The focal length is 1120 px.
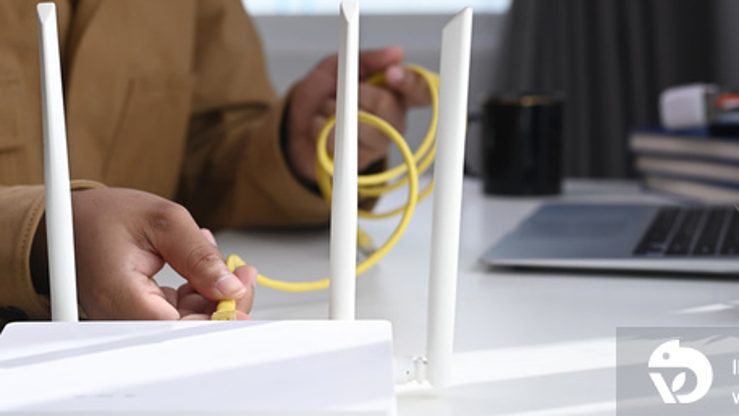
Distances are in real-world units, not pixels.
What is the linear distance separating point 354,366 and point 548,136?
0.89 m

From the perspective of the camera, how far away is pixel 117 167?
1071mm

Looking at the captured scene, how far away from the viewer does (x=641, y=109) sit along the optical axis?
2043mm

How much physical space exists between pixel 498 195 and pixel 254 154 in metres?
0.35

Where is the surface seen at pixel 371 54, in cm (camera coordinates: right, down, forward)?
(0, -13, 91)

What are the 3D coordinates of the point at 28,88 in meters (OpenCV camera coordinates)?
(-0.31, -0.11, 1.02)

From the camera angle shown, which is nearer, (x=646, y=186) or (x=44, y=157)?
(x=44, y=157)

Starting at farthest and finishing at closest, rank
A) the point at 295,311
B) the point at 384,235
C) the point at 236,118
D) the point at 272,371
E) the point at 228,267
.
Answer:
1. the point at 236,118
2. the point at 384,235
3. the point at 295,311
4. the point at 228,267
5. the point at 272,371

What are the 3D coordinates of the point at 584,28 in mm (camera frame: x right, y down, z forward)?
(400, -334, 2085)

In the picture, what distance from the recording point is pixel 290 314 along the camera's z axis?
666 millimetres

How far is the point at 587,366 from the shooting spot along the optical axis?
56 cm

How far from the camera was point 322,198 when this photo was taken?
1015 mm

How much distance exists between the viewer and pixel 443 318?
0.48 meters

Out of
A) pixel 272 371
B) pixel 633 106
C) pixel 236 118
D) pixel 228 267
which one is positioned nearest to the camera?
pixel 272 371

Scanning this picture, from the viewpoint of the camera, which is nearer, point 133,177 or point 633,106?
point 133,177

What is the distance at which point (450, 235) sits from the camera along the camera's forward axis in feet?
1.53

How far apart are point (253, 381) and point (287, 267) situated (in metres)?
0.40

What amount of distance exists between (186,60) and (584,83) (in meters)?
1.08

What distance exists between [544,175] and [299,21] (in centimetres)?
100

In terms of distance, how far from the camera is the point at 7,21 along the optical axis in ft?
3.34

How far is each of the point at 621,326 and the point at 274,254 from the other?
35cm

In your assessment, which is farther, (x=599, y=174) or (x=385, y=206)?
(x=599, y=174)

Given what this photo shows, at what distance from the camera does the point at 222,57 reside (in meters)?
1.27
